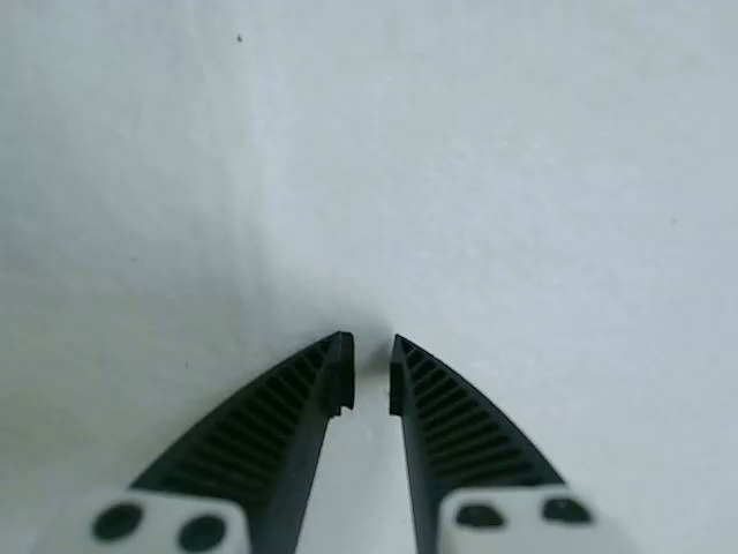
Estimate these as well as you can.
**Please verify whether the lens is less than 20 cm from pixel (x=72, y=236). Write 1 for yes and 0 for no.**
1

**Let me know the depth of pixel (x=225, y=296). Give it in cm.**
Pixel (x=225, y=296) sits about 11.3 cm away.

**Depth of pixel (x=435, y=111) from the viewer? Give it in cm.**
Approximately 11.5 cm.

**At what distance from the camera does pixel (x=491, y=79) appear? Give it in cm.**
Roughly 11.6 cm.

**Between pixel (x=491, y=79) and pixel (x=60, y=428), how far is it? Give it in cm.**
Straight line: 12.1 cm.

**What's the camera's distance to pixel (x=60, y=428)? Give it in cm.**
It's 11.1 cm away.

